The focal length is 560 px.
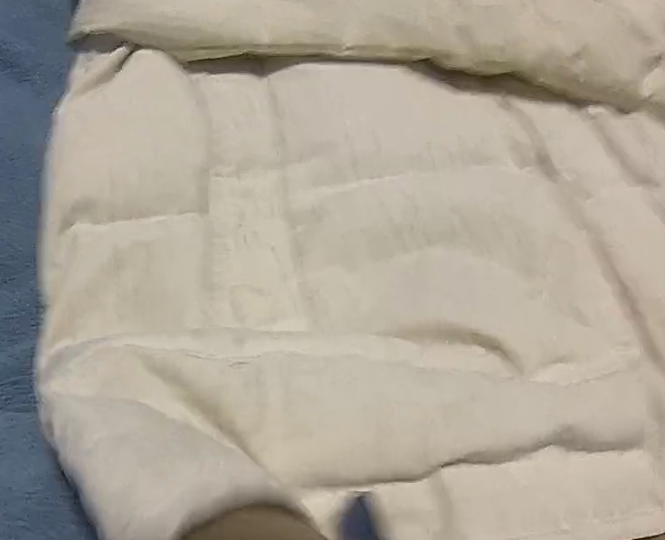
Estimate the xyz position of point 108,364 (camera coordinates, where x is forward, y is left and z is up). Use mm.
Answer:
(148, 64, -26)

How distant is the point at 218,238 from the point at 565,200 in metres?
0.157

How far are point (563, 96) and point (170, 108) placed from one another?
0.223 metres

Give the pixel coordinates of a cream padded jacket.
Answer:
(390, 252)

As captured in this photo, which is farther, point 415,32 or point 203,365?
point 415,32

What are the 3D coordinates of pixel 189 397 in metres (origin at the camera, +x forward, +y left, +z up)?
(0.150, 0.040, -0.036)

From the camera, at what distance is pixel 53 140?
200 mm

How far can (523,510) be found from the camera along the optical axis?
0.162 metres

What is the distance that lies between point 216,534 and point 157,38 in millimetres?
235

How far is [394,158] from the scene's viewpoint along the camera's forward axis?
0.757 feet

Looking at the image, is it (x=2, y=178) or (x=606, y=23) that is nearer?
(x=2, y=178)

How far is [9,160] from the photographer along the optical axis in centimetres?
22.1

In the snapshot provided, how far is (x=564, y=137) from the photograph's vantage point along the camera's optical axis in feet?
0.905

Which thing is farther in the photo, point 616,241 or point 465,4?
point 465,4

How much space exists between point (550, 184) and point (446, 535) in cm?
16.6

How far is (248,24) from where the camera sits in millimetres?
261

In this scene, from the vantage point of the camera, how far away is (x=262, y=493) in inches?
4.09

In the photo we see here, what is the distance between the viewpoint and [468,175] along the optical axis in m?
0.236
